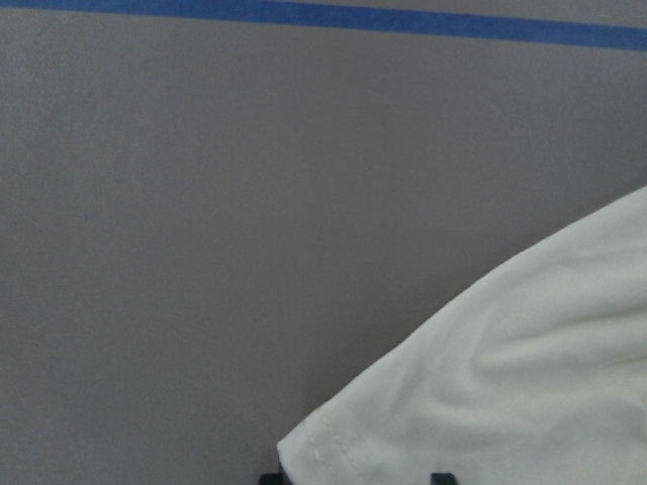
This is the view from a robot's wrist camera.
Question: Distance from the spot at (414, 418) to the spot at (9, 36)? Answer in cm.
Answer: ~20.7 cm

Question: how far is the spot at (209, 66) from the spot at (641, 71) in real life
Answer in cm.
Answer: ~16.7 cm

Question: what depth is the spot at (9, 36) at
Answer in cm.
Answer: ~18.1 cm

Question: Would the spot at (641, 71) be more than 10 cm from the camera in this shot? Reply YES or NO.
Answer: YES

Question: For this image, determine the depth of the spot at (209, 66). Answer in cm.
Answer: ~18.0 cm

